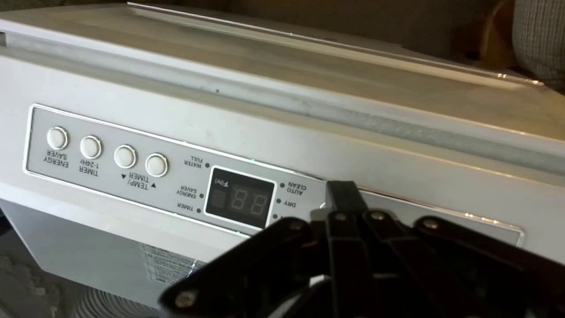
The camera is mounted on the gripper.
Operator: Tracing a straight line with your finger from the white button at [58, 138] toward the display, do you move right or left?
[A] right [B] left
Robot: A
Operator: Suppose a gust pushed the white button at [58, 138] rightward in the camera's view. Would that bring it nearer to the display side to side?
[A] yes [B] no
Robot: A
